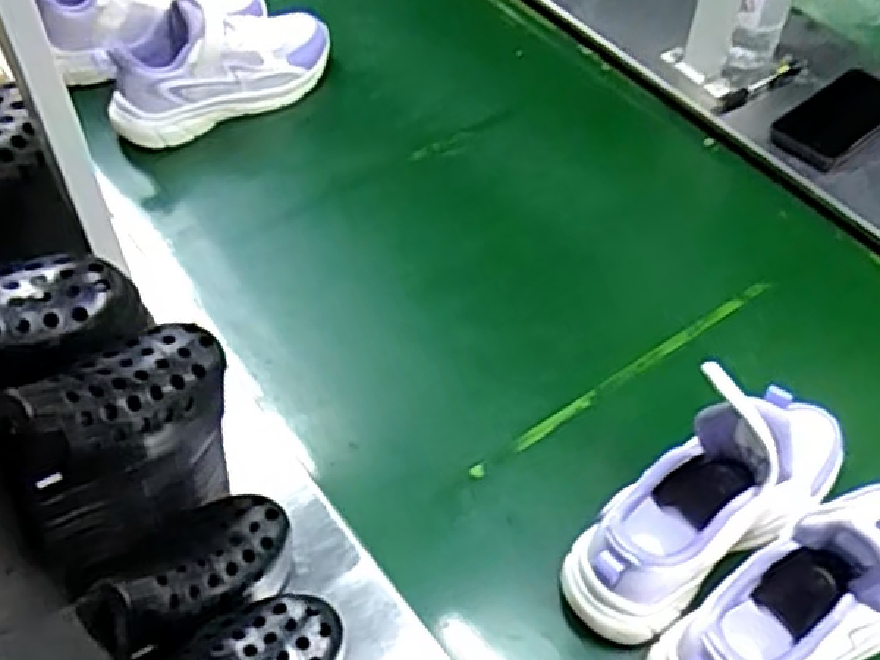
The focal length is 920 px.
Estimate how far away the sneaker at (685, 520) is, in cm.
64.0
